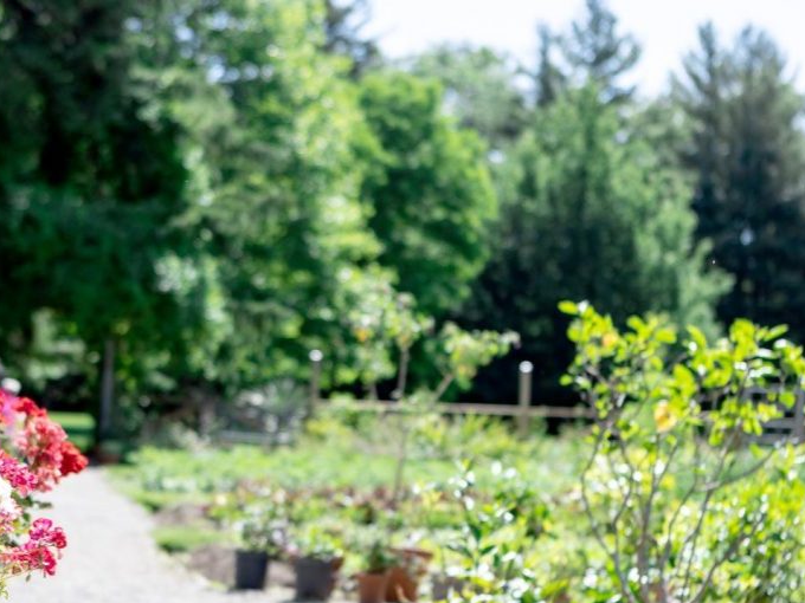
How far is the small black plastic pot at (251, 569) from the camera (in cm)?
961.7
